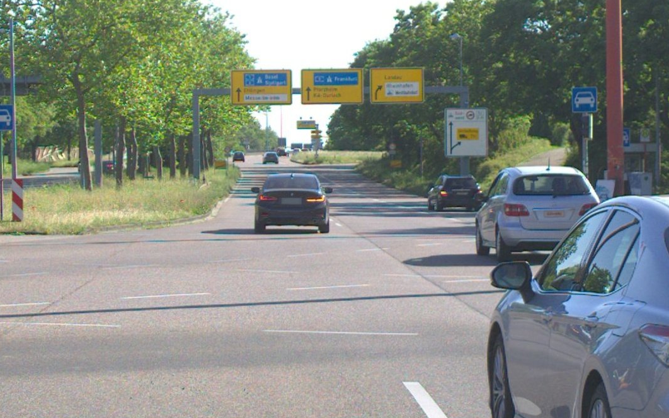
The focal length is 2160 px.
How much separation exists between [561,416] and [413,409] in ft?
11.2

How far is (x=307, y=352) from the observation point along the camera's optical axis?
18.0 m

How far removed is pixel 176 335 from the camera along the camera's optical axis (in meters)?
19.7

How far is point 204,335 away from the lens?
19.8 metres

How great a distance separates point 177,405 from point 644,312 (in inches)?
215

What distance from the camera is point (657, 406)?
840 cm

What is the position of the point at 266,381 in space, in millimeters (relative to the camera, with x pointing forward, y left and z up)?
(15680, 492, -1248)

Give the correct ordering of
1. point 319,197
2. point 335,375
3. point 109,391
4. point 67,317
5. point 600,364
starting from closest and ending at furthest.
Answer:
point 600,364 < point 109,391 < point 335,375 < point 67,317 < point 319,197

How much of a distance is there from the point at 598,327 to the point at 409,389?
5.55 meters

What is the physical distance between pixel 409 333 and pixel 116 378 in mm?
4913

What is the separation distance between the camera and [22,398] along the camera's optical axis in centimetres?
1446

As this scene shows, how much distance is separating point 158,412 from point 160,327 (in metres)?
6.86

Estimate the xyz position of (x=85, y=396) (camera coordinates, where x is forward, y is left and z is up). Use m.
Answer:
(14.57, 1.69, -1.26)

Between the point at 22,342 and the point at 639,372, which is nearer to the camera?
the point at 639,372

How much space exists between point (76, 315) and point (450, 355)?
5279 mm

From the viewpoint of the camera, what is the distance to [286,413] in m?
13.7

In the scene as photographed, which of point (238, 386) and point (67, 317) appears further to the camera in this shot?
point (67, 317)

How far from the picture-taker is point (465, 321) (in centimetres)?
2152

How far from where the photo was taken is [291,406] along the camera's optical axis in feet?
46.3

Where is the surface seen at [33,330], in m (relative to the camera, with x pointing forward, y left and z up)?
(20.29, 2.84, -1.14)

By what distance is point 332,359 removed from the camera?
57.5ft

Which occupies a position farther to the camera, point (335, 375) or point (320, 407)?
point (335, 375)

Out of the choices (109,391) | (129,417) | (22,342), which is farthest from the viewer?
(22,342)
